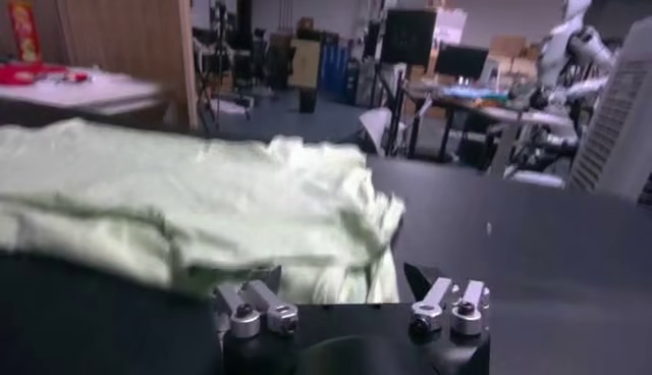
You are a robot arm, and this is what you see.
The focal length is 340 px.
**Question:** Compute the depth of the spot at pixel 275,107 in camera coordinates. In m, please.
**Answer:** roughly 5.298 metres

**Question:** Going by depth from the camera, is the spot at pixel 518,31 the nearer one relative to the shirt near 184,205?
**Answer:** no

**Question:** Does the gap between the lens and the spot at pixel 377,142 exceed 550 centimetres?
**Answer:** no

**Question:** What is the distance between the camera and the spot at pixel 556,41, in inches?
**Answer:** roughly 87.8 inches

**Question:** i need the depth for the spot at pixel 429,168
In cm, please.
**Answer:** roughly 57.2 centimetres

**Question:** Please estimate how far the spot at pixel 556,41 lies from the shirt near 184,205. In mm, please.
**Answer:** roughly 2731 millimetres

